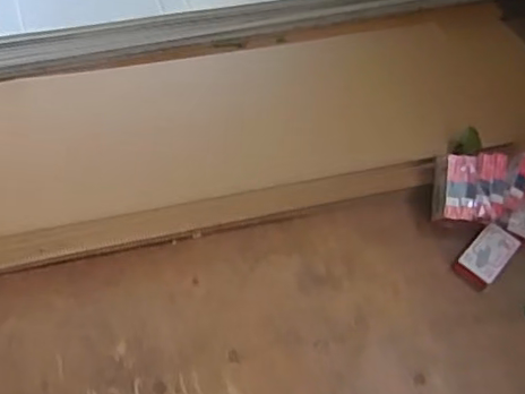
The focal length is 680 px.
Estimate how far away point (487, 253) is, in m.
0.689
